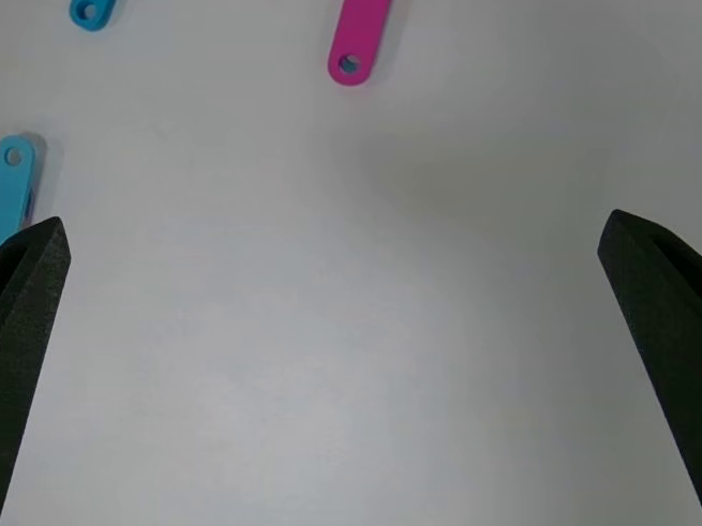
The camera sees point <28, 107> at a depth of 329 mm.
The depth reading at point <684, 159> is 312 mm.
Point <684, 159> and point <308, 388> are 191 mm apart.
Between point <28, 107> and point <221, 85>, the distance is 98 mm.
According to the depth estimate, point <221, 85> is 323 mm from the camera.
